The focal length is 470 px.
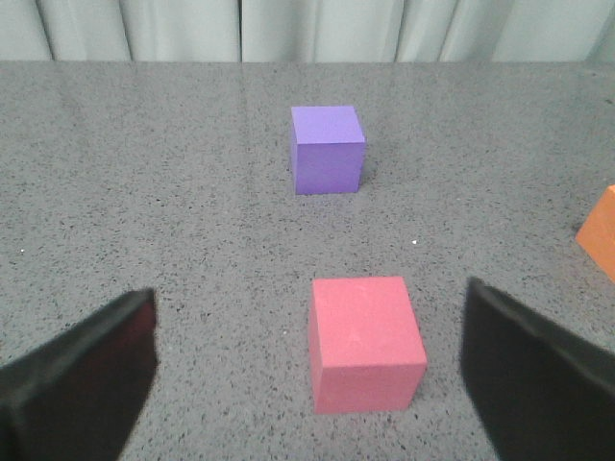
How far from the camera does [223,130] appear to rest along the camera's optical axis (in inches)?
20.46

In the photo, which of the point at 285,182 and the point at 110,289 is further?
the point at 285,182

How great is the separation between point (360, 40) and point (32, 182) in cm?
43.2

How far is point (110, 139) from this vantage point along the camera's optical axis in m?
0.497

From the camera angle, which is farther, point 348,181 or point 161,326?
point 348,181

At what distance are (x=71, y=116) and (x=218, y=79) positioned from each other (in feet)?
0.581

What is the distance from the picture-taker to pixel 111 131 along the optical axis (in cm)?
50.8

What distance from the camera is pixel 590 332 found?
0.352 metres

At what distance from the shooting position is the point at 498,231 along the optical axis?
425 mm

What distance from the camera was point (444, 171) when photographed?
485mm

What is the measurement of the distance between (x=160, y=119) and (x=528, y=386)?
507mm

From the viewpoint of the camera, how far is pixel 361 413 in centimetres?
30.1

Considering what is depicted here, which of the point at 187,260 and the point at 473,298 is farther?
the point at 187,260

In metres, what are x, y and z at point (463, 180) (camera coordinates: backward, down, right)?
(-0.476, -0.029, 0.156)

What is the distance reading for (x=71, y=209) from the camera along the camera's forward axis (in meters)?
0.420

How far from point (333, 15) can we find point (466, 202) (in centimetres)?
32.1

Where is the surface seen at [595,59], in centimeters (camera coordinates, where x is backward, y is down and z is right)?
(-69.8, -22.1, 42.2)

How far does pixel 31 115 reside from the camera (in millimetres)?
522

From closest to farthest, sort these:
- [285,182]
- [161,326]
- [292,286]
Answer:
1. [161,326]
2. [292,286]
3. [285,182]

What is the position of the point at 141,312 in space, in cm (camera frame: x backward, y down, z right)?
(-9.1, 2.0, -3.2)

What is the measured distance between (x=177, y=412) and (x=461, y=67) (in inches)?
22.19

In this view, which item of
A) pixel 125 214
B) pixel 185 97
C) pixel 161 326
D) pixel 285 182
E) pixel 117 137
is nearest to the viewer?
pixel 161 326

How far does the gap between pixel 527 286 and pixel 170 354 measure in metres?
0.278
